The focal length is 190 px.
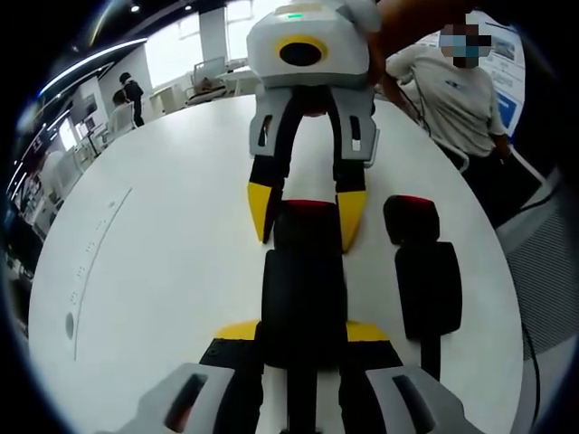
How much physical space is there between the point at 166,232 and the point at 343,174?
18.8 centimetres

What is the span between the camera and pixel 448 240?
16.4 cm

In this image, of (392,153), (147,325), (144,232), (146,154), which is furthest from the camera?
(146,154)

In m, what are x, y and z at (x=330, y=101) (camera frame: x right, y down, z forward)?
(0.027, -0.111, 0.132)

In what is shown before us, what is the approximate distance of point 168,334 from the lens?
115mm

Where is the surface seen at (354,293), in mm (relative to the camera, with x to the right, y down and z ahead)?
(43, 46, 139)

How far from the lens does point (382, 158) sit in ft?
0.807

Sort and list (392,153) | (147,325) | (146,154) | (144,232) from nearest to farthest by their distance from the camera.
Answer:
(147,325) < (144,232) < (392,153) < (146,154)

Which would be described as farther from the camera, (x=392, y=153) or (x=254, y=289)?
(x=392, y=153)

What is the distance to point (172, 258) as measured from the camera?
0.514 feet

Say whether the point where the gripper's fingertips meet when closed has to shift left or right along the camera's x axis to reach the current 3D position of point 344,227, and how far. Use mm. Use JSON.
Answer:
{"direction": "right", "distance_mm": 32}

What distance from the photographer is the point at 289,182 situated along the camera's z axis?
0.212 meters

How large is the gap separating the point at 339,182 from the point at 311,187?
7.2cm

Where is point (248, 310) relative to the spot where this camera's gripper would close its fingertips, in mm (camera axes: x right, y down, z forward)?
(-41, -1, 16)

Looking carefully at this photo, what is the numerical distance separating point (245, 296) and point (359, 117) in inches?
6.42

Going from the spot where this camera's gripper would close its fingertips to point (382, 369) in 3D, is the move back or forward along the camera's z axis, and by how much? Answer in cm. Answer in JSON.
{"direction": "back", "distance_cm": 5.9}

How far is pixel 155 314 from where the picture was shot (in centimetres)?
12.3

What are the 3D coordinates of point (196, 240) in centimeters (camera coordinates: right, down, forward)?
(-9.9, 0.7, 16.8)

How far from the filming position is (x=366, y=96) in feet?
0.378

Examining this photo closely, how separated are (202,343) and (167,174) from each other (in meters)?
0.251

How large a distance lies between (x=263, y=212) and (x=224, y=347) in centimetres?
10.7

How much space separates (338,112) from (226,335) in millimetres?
166

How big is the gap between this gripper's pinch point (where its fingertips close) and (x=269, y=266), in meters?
0.044

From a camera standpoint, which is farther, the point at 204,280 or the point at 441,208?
the point at 441,208

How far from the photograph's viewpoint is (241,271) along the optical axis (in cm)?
15.0

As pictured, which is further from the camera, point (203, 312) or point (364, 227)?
point (364, 227)

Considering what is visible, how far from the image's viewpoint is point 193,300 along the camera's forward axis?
5.29 inches
